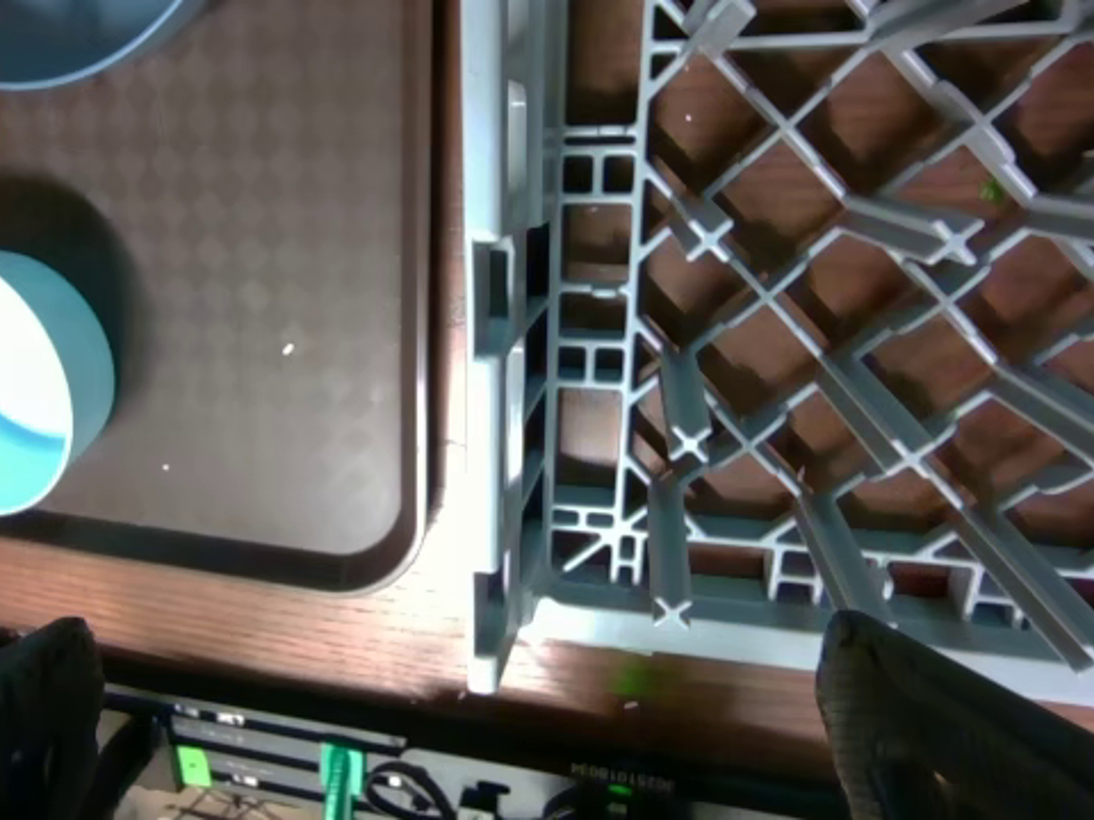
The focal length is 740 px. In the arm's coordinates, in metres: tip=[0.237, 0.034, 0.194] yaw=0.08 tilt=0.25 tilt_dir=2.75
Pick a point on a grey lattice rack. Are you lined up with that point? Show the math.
Grey lattice rack: pixel (992, 561)
Where the gripper would land: (560, 345)
Error right in the picture ≈ 0.143 m
Error up in the picture ≈ -0.056 m
Picture right, in the arm's axes = (cos(yaw), sin(yaw)) = (cos(0.08), sin(0.08)) = (0.997, 0.080)
Picture up, in the arm's axes = (-sin(yaw), cos(yaw)) = (-0.080, 0.997)
Move = error right × picture right + error up × picture up = 0.143 × (0.997, 0.080) + (-0.056) × (-0.080, 0.997) = (0.147, -0.044) m
Goal = tip + move = (0.237, 0.034) + (0.147, -0.044) = (0.384, -0.010) m
Length of the move = √(0.147² + (-0.044)²) = 0.153 m
Lined up (within 0.02 m)? 0.153 ≥ 0.02, so no
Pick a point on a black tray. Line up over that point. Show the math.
Black tray: pixel (203, 178)
Where the gripper would land: (560, 345)
Error right in the picture ≈ -0.147 m
Error up in the picture ≈ 0.057 m
Picture right, in the arm's axes = (cos(yaw), sin(yaw)) = (cos(0.08), sin(0.08)) = (0.997, 0.080)
Picture up, in the arm's axes = (-sin(yaw), cos(yaw)) = (-0.080, 0.997)
Move = error right × picture right + error up × picture up = -0.147 × (0.997, 0.080) + 0.057 × (-0.080, 0.997) = (-0.151, 0.045) m
Goal = tip + move = (0.237, 0.034) + (-0.151, 0.045) = (0.086, 0.079) m
Length of the move = √((-0.151)² + 0.045²) = 0.158 m
Lined up before moving (within 0.02 m)? 0.158 ≥ 0.02, so no
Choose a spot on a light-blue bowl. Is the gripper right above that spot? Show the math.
Light-blue bowl: pixel (62, 37)
Where the gripper would land: (560, 345)
Error right in the picture ≈ -0.200 m
Error up in the picture ≈ 0.109 m
Picture right, in the arm's axes = (cos(yaw), sin(yaw)) = (cos(0.08), sin(0.08)) = (0.997, 0.080)
Picture up, in the arm's axes = (-sin(yaw), cos(yaw)) = (-0.080, 0.997)
Move = error right × picture right + error up × picture up = -0.200 × (0.997, 0.080) + 0.109 × (-0.080, 0.997) = (-0.208, 0.093) m
Goal = tip + move = (0.237, 0.034) + (-0.208, 0.093) = (0.029, 0.127) m
Length of the move = √((-0.208)² + 0.093²) = 0.228 m
Lined up (within 0.02 m)? 0.228 ≥ 0.02, so no
